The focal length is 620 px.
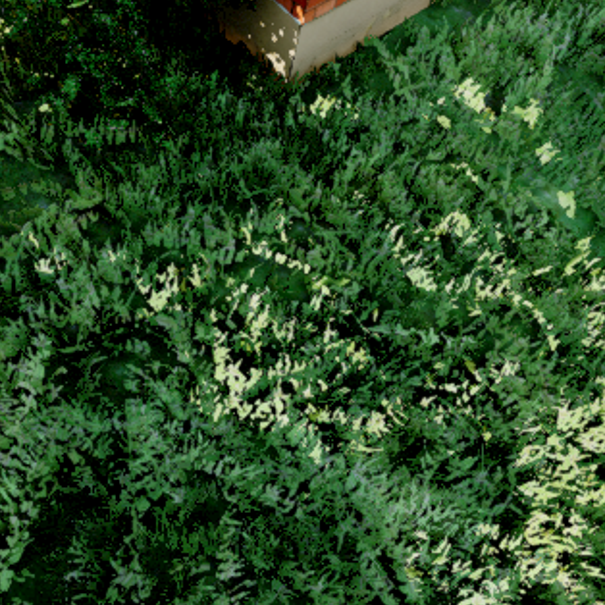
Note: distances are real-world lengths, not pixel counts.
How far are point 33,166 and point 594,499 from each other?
4.76 meters

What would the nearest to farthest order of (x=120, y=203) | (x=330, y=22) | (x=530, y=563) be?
(x=530, y=563) → (x=120, y=203) → (x=330, y=22)

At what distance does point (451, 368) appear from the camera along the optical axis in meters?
4.64

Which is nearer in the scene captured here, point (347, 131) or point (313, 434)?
point (313, 434)

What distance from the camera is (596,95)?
20.0ft

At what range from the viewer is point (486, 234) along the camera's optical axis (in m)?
5.26

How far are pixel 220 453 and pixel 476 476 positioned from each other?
1.72 m

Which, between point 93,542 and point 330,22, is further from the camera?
point 330,22

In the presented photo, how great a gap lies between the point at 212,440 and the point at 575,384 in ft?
9.10

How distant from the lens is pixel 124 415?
4.13m

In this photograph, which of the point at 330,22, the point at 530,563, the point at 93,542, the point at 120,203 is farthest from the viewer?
the point at 330,22

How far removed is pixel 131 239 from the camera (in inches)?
178

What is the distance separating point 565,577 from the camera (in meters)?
3.95

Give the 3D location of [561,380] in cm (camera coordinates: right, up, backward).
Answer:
(204, -61, -460)

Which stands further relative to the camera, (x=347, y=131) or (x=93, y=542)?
(x=347, y=131)

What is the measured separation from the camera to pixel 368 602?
3877mm

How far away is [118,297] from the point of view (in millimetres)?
4452

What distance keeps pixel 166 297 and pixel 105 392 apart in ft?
2.45

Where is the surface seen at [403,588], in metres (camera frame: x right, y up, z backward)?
(0.66, -1.79, -3.89)

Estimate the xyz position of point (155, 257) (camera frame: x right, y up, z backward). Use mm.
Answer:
(-959, 317, -4395)

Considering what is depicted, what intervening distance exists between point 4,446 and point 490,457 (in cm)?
308

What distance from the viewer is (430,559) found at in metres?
3.98

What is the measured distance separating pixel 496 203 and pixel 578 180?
2.96ft
